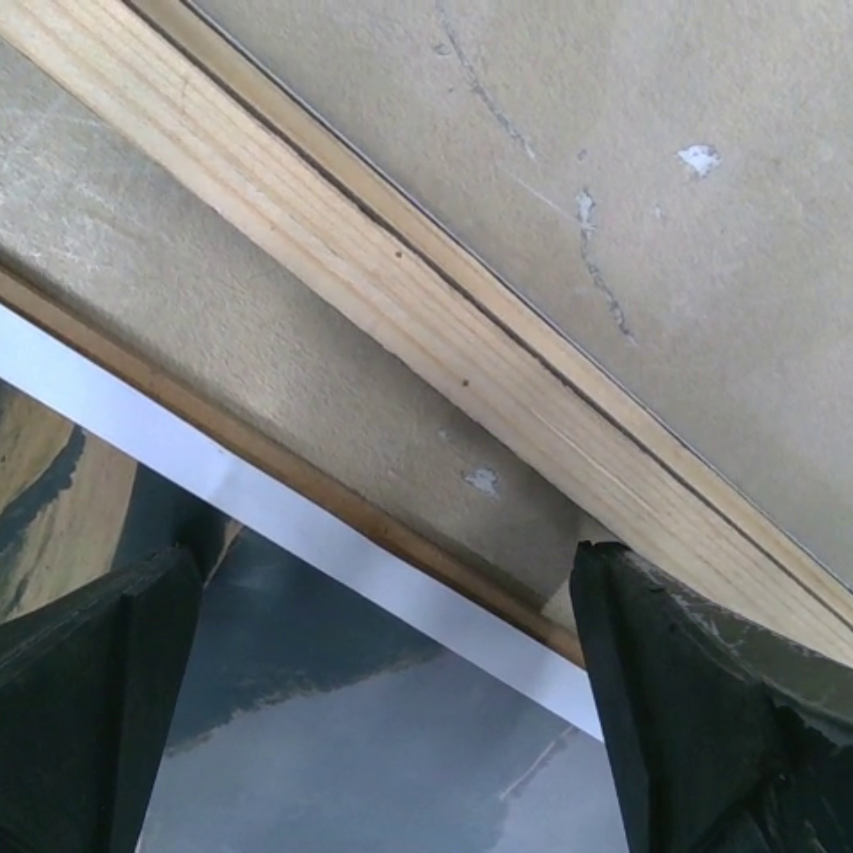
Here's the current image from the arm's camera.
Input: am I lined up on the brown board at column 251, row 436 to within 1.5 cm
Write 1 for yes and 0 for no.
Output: 0
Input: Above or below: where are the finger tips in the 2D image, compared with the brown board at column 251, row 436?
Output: below
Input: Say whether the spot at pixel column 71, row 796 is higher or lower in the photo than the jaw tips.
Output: lower
